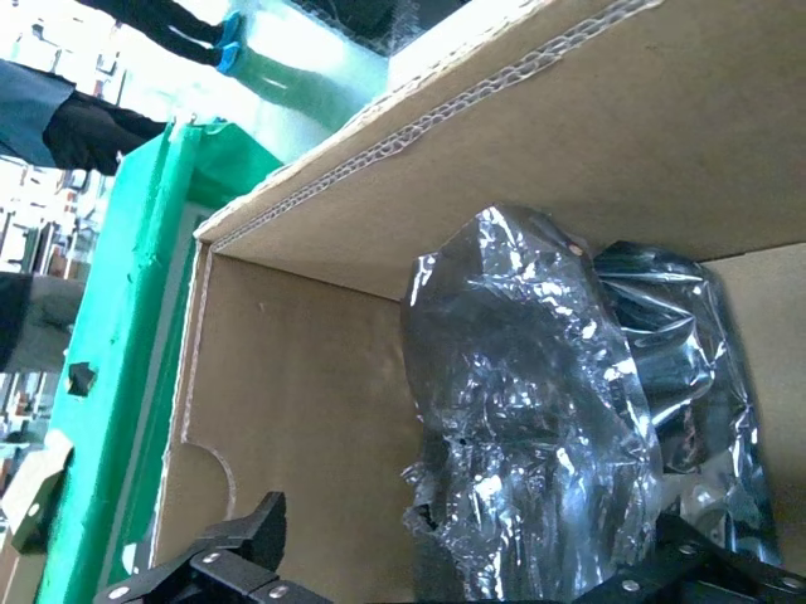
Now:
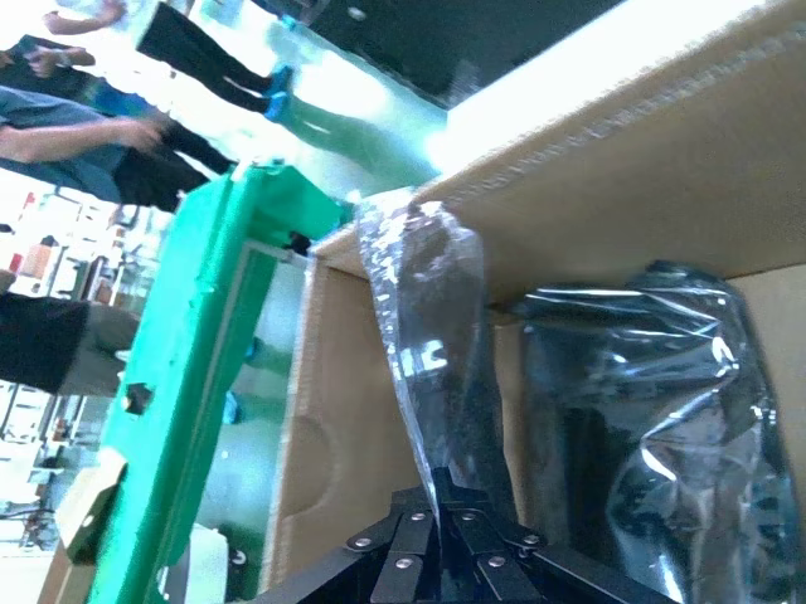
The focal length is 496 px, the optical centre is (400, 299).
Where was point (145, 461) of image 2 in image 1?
[90, 445]
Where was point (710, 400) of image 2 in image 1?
[681, 414]
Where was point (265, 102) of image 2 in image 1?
[215, 54]
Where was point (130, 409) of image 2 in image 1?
[72, 391]
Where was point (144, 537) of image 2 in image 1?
[91, 527]
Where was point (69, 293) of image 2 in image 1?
[20, 262]
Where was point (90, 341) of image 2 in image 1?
[35, 315]
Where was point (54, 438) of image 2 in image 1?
[17, 412]
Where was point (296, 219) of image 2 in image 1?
[240, 182]
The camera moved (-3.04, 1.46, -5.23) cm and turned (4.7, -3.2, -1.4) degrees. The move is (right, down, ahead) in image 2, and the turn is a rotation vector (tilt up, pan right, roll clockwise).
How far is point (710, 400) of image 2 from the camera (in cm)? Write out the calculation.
Same point in image 1: (681, 414)
Lens distortion: small
Without the rotation = (681, 414) rotated by (-4.7, 3.2, 1.4) degrees = (723, 470)
Disparity in y = 470 - 400 = 70 px
Pixels from centre = 470 - 299 = 171 px
Depth = (focal length * move down - pixels from centre * move ahead) / disparity = (496 * 1.46 - 171 * (-5.23)) / 70 = (724.16 - (-894.33)) / 70 = 1618.49 / 70 = 23.1 cm
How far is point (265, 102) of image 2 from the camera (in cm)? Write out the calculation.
Same point in image 1: (215, 54)
Lens distortion: small
Without the rotation = (215, 54) rotated by (-4.7, 3.2, 1.4) degrees = (257, 103)
Disparity in x = 257 - 265 = -8 px, too small to triangulate
Depth by eye ~ 328.8 cm
